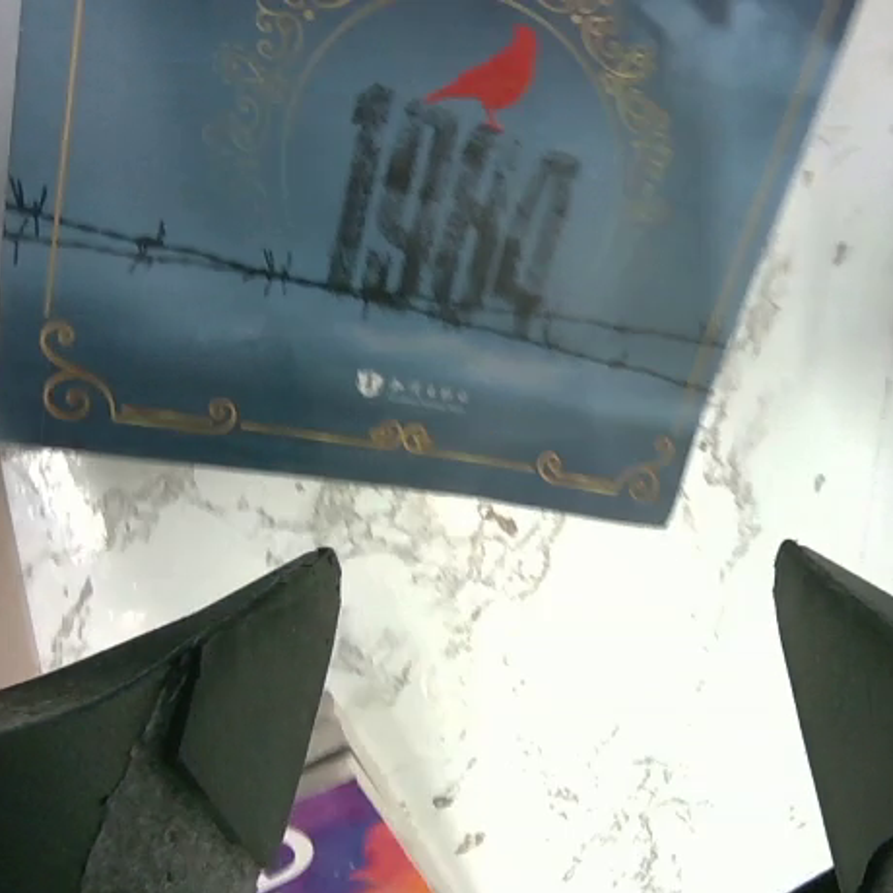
[request] L/R offset to the red bird at (494, 74) from the tips?
[reply] Left by 1.1 cm
[request] How far must the end effector move forward until its tips are level with the red bird at (494, 74)?
[reply] Roughly 6.8 cm
